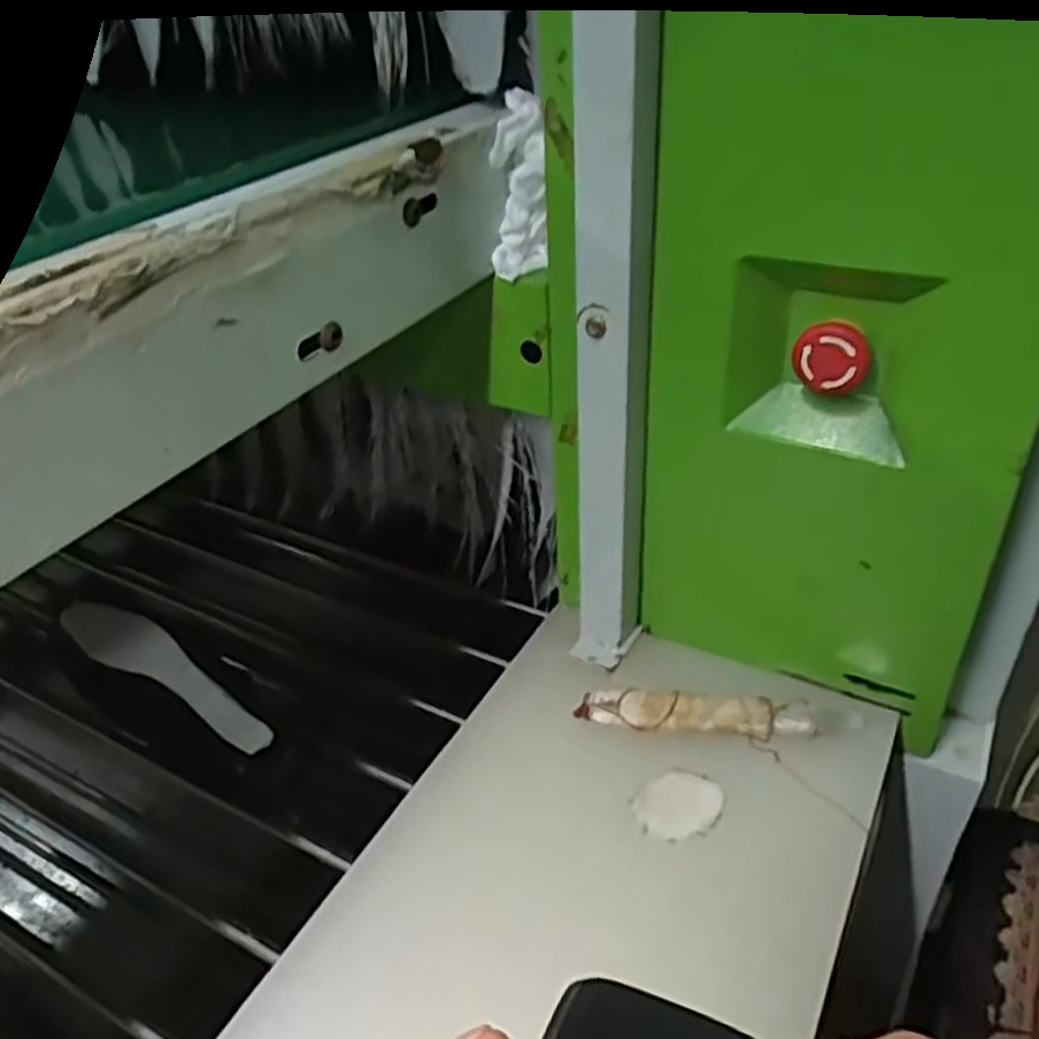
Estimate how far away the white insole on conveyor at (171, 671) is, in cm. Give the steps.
Edge pixels: (64, 609), (273, 738)
Physical size ≈ 17.0 cm
Size in the image = √((273 − 64)² + (738 − 609)²) = 246 px
Focal length ≈ 870 px
Depth = focal length × physical size / size in the image = 870 × 17.0 / 246 = 60.1 cm
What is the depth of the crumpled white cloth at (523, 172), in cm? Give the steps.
Edge pixels: (515, 88), (520, 277)
Physical size ≈ 10.8 cm
Size in the image = √((520 − 515)² + (277 − 88)²) = 189 px
Depth = focal length × physical size / size in the image = 870 × 10.8 / 189 = 49.7 cm
